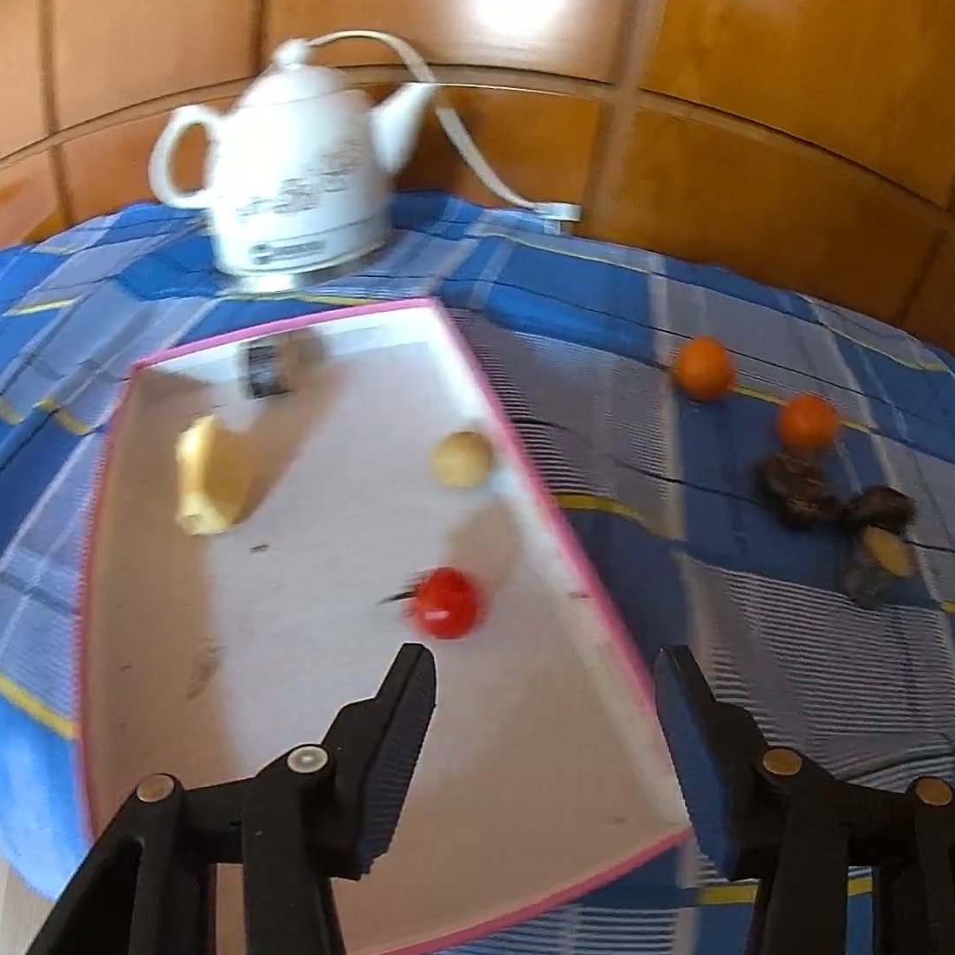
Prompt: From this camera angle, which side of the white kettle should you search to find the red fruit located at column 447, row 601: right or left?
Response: Right.

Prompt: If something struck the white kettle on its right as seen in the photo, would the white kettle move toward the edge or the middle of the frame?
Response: The edge.

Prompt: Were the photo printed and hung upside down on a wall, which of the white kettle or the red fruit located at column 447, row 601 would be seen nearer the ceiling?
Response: The red fruit.

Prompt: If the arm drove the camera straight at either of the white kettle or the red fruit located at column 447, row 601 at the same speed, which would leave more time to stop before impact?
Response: The white kettle.

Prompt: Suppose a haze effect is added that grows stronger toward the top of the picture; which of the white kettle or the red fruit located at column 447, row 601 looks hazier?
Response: The white kettle.

